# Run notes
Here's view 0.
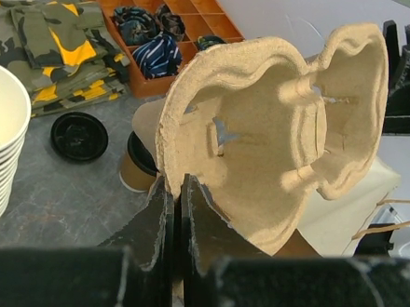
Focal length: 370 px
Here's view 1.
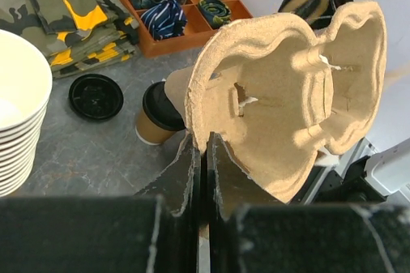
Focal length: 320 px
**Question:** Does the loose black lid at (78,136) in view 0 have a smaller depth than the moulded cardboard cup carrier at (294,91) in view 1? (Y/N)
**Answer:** N

